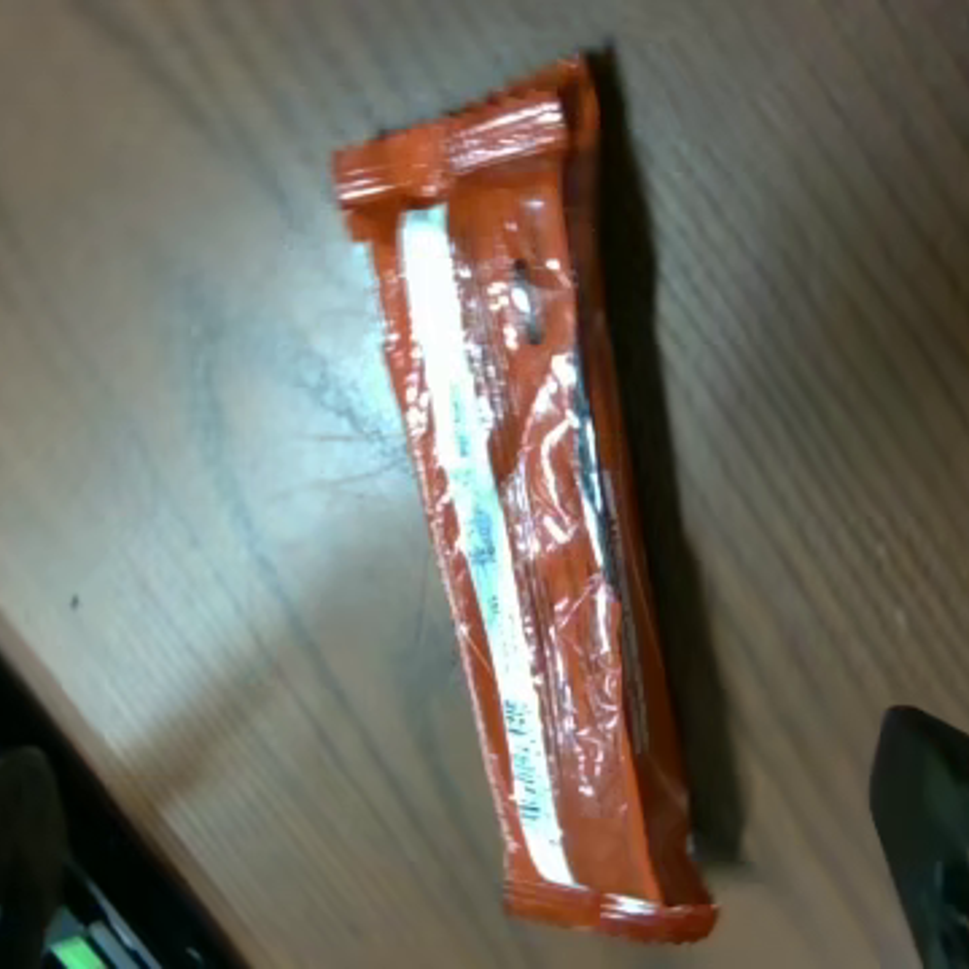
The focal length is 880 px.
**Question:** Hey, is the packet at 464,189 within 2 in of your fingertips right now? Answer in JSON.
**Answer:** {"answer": false}

